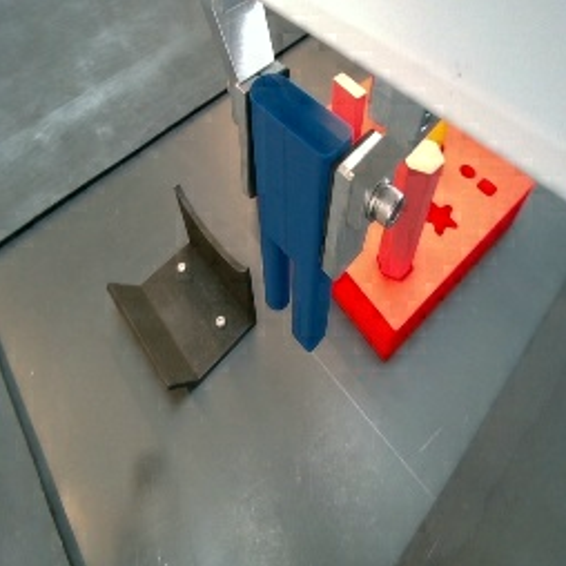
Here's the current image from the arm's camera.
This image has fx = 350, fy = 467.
Question: quick q: pixel [67, 313] farther from cam than pixel [482, 25]?
[A] No [B] Yes
Answer: [B]

Question: If I'm looking through this camera, how far away is pixel [172, 286]?
[A] 10 inches [B] 23 inches [C] 16 inches
Answer: [C]

Question: Tell me the distance from the viewpoint to pixel [264, 413].
[A] 13 inches [B] 42 inches [C] 76 inches [D] 24 inches
Answer: [A]

Question: Is pixel [257, 54] or is pixel [230, 344] the farther one from the camera?
[A] pixel [257, 54] [B] pixel [230, 344]
Answer: [B]

Question: How far is pixel [482, 25] from pixel [172, 286]?
[A] 15 inches [B] 58 inches [C] 23 inches [D] 37 inches
Answer: [A]

Question: What's the camera depth reading for pixel [319, 350]?
[A] 7 inches [B] 14 inches
Answer: [B]

Question: So how far is pixel [230, 344] from pixel [67, 313]?
[A] 4 inches [B] 8 inches
Answer: [B]

